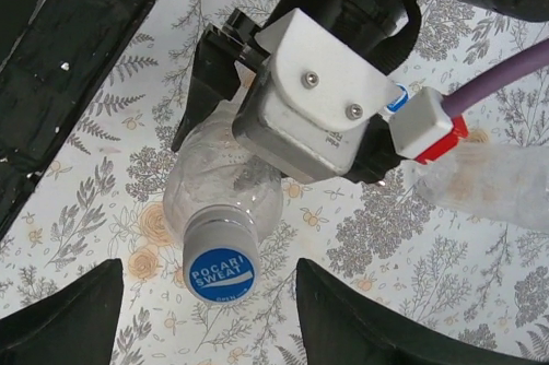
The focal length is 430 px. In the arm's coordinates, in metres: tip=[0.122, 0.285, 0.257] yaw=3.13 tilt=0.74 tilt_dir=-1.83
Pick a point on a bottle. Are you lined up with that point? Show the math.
Bottle: at (223, 197)
Spot straight below the gripper: (203, 262)
Error right in the image ~ 0.014 m
Error up in the image ~ 0.019 m
Image right, in the arm's axes = (cos(yaw), sin(yaw)) = (cos(3.13), sin(3.13)) = (-1.000, 0.012)
Image up, in the arm's axes = (-sin(yaw), cos(yaw)) = (-0.012, -1.000)
Move = error right * image right + error up * image up = 0.014 * (-1.000, 0.012) + 0.019 * (-0.012, -1.000) = (-0.014, -0.019) m
Goal = tip + move = (0.122, 0.285) + (-0.014, -0.019) = (0.108, 0.266) m
Distance to move = sqrt((-0.014)**2 + (-0.019)**2) = 0.024 m
Lined up (within 0.02 m)? 0.024 >= 0.02, so no
